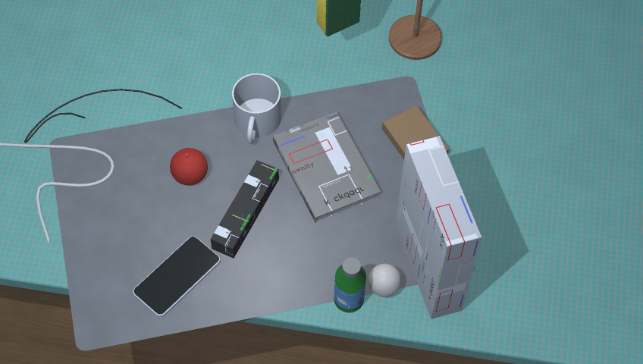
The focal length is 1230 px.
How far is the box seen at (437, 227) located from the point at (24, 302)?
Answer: Approximately 1.24 metres.
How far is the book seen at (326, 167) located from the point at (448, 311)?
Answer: Approximately 0.35 metres.
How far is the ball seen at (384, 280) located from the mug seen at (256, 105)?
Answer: Approximately 0.45 metres.
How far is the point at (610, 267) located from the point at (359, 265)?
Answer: Approximately 0.47 metres.
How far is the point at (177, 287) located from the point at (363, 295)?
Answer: Approximately 0.32 metres.
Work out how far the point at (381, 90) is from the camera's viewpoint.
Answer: Maybe 2.33 metres.
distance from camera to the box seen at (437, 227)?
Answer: Close to 1.89 metres.
